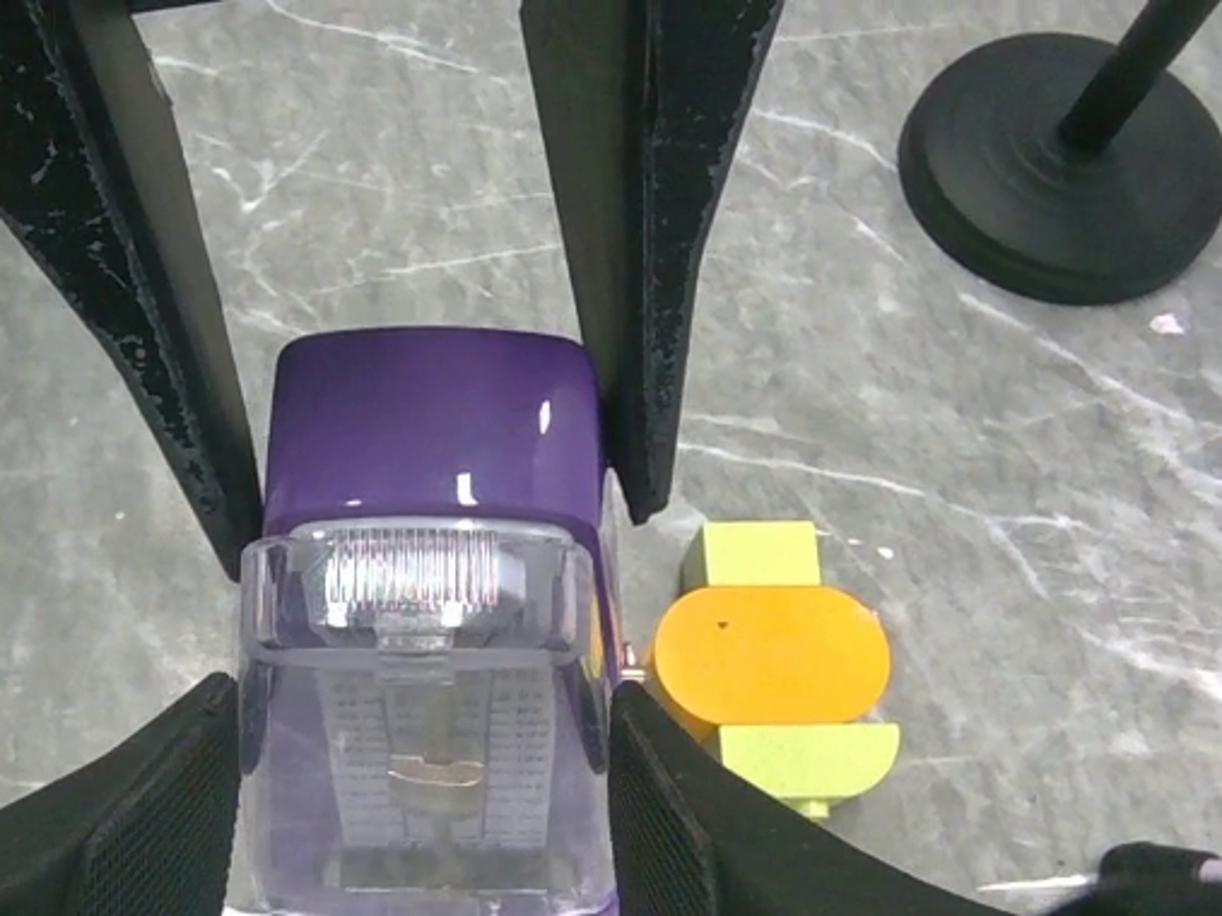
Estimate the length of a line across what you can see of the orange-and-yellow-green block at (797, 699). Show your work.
Physical span ≈ 7.9 cm
Opposite edges: (691, 550), (863, 791)
Span in pixels = sqrt((863 - 691)^2 + (791 - 550)^2) = 296 px
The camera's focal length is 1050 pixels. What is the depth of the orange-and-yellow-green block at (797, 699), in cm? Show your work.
Depth = focal length * physical span / span in pixels = 1050 * 7.9 / 296 = 28.0 cm
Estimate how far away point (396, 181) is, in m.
0.378
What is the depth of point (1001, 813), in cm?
29.7
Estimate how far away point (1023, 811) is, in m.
0.297
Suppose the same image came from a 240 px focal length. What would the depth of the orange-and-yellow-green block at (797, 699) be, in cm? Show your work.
Depth = focal length * physical span / span in pixels = 240 * 7.9 / 296 = 6.4 cm
